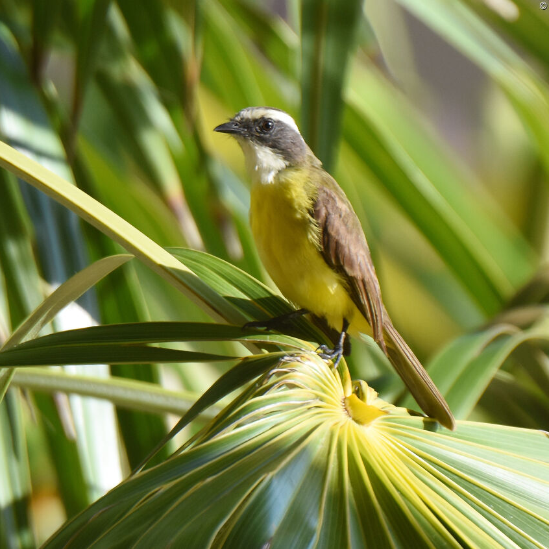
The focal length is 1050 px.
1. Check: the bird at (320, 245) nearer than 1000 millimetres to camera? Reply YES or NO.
YES
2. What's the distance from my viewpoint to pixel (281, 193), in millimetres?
465 millimetres
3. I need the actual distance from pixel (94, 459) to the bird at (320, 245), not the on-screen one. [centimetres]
13.0 centimetres
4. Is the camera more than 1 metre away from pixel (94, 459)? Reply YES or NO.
NO
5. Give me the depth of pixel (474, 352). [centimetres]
45.2 centimetres
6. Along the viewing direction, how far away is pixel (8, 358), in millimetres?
335 millimetres
